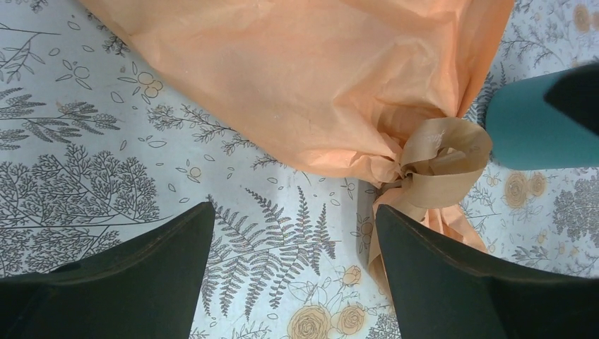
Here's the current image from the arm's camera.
**Question:** Please report the distance between the fingertips and the flower @ x=309, y=326.
**Answer:** 6.0 in away.

**Question:** what's the side-to-side gap from the fingers to the tan ribbon @ x=446, y=153
**Answer:** 4.1 in to the right, roughly.

**Question:** How far in front of the tool tip does the tan ribbon @ x=446, y=153 sit along the tool axis, ignoring sideways offset?
**Answer:** Roughly 2.6 in.

